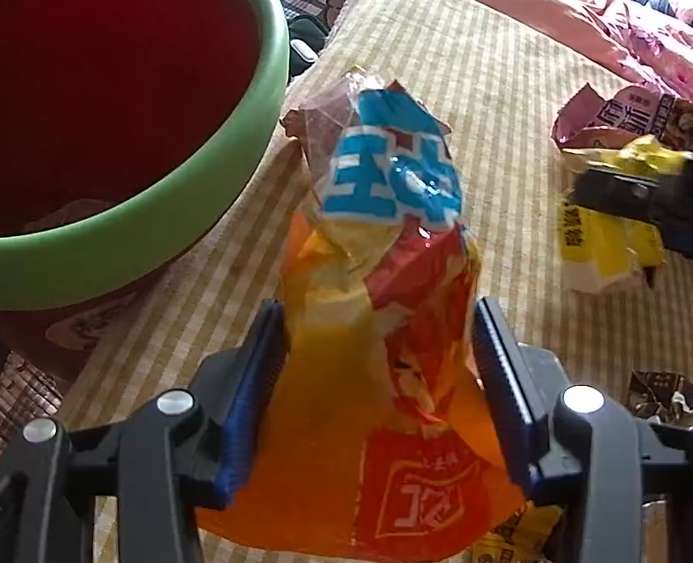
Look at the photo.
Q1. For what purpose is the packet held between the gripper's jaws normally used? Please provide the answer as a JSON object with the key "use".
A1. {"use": "packaging a product"}

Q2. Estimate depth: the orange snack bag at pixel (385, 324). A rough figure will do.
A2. 9 centimeters

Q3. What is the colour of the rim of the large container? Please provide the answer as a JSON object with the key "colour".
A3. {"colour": "green"}

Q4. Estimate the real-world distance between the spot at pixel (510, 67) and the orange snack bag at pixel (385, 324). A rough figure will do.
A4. 30 centimeters

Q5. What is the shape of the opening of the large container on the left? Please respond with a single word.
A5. Round

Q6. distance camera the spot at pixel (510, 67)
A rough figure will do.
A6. 31 centimeters

